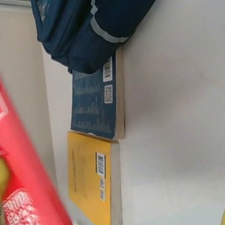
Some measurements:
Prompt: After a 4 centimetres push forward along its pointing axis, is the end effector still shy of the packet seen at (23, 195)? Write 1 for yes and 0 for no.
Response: 1

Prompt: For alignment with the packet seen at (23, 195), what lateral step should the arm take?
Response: left 5.8 centimetres

